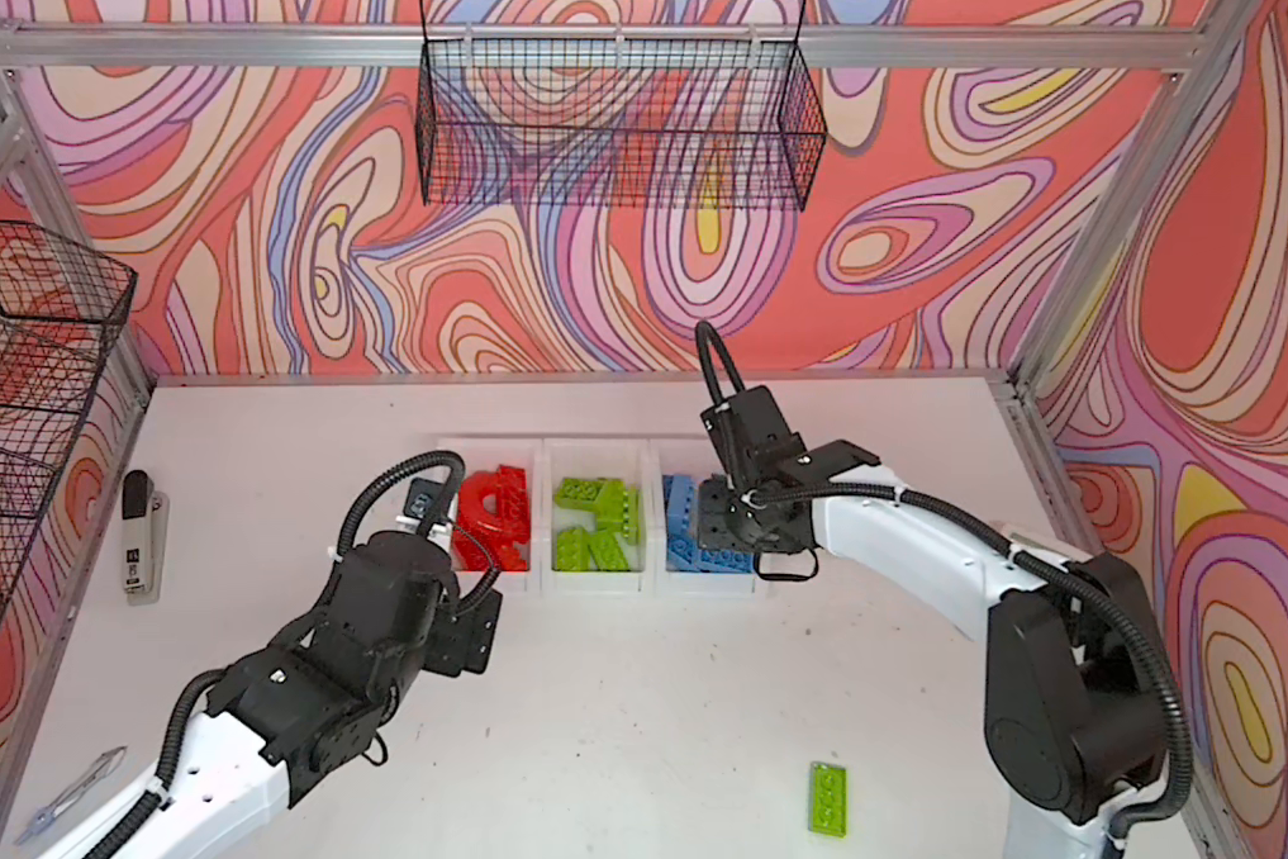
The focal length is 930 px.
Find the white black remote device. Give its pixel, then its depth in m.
(145, 511), 1.040 m
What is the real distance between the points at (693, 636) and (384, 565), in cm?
51.0
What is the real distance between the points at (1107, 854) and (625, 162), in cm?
80.2
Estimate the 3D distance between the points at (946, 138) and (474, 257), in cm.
56.1
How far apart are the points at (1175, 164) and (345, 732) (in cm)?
104.1
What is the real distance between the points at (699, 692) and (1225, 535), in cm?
53.9
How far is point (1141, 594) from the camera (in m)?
0.532
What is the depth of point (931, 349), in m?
1.275
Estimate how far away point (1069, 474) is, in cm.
120.3
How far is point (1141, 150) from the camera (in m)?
1.020
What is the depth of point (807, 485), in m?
0.686
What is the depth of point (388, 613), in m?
0.580
